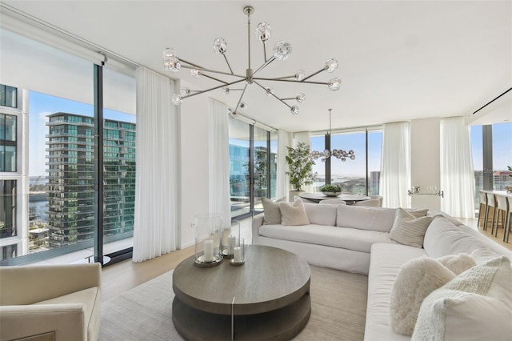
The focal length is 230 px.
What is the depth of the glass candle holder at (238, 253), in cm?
214.6
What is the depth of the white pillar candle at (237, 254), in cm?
213.5
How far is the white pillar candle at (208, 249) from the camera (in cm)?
213.9
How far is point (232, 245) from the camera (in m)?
2.283
